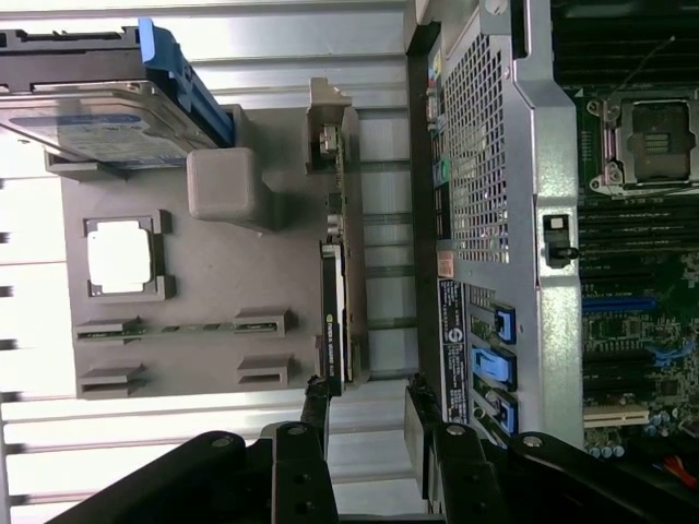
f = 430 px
How much distance separates the camera from the point at (627, 427)?
A) 0.115 m B) 0.069 m C) 0.315 m D) 0.190 m
Answer: C
what is distance between the point at (618, 117) and the point at (627, 427)
A) 0.424 m B) 0.227 m C) 0.790 m
Answer: B
Next, the distance between the point at (300, 42) and the point at (475, 218).
A) 0.043 m B) 0.427 m C) 0.092 m D) 0.198 m
Answer: D
At what distance from the camera does the point at (670, 354) appear?
A) 0.166 m B) 0.313 m
Answer: B
Check the photo: how much farther is the point at (300, 42) than the point at (475, 218)?
A) 0.043 m B) 0.092 m
Answer: B
Work out how far the point at (634, 192) is from the camera's viewpoint.
A) 2.601 m B) 0.629 m C) 0.310 m D) 1.279 m
Answer: C
does the camera sit more than 0.2 m from the point at (395, 435)
A) Yes B) No
Answer: A
Estimate how far the point at (670, 354) lies from the point at (395, 435) in the physical scene.
A) 0.212 m B) 0.349 m C) 0.128 m
Answer: A
